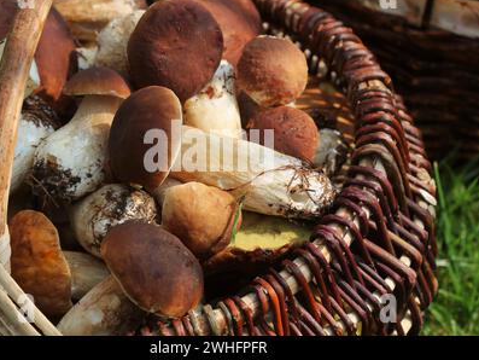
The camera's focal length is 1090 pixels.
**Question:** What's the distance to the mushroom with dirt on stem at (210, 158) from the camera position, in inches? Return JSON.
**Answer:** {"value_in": 29.1}

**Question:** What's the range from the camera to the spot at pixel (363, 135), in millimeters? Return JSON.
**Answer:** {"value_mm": 764}

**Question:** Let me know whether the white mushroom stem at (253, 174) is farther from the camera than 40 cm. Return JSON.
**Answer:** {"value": true}

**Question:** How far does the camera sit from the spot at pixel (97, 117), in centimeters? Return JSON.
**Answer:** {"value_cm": 75.4}

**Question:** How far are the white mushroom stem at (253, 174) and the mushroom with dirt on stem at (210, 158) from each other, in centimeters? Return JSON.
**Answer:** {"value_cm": 3.1}

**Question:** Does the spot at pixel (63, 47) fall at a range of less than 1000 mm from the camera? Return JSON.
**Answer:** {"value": true}

